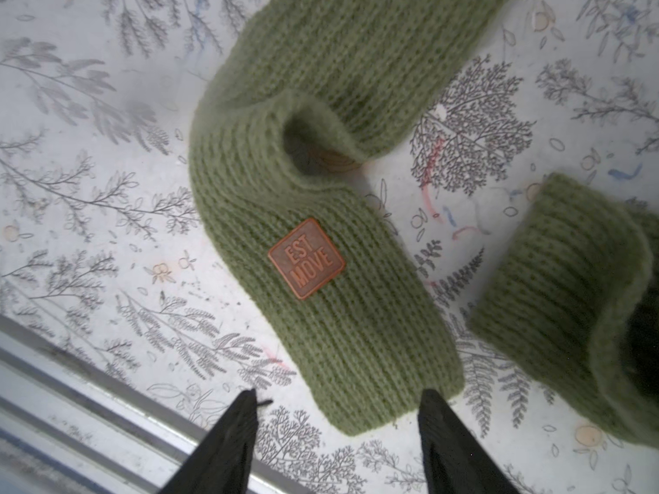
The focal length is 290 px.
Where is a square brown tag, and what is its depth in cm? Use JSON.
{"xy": [307, 258], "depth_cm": 15.2}
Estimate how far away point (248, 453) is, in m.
0.087
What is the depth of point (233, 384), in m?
0.172
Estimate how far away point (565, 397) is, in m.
0.140
